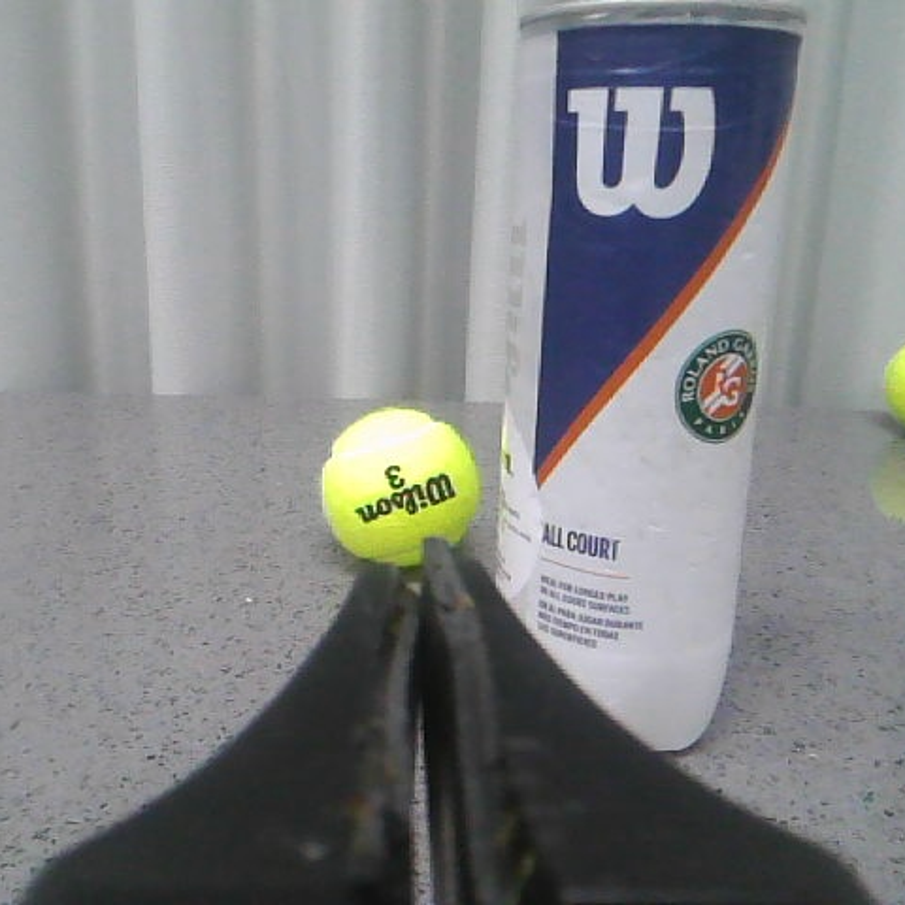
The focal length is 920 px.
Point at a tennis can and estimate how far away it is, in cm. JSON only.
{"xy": [641, 361], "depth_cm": 24.0}
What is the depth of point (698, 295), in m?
0.235
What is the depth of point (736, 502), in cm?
26.1
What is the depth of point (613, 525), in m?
0.252
